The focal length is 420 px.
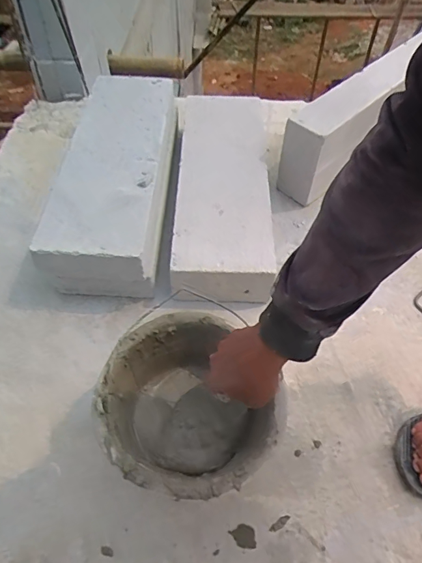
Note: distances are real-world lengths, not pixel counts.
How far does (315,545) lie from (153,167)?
725mm

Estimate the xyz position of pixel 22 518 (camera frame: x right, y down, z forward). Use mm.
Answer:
(-272, 341, 603)

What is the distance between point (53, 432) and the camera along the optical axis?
682mm

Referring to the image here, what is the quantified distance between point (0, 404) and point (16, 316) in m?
0.179

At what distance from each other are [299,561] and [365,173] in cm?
54.4

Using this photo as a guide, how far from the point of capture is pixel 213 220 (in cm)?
83.0

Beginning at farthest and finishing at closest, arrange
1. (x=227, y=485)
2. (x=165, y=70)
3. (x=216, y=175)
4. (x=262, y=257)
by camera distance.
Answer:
(x=165, y=70)
(x=216, y=175)
(x=262, y=257)
(x=227, y=485)

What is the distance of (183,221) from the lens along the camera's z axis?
830mm

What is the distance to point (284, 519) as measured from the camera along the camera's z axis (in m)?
0.617

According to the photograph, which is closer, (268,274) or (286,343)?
(286,343)

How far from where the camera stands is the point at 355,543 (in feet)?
1.967

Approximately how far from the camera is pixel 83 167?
843 millimetres

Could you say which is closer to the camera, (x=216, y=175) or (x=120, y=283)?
(x=120, y=283)

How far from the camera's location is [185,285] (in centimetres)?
78.1

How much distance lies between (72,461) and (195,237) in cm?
43.7

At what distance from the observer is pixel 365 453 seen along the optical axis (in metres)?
0.679

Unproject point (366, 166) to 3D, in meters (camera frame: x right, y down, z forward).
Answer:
(0.117, -0.086, 0.314)

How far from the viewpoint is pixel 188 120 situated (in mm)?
1021

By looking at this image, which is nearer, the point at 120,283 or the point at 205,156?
the point at 120,283

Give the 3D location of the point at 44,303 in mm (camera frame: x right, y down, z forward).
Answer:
(-329, 44, 827)

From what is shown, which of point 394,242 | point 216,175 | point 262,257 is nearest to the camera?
point 394,242

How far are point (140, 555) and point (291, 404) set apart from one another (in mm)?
321

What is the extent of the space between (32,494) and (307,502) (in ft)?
1.352
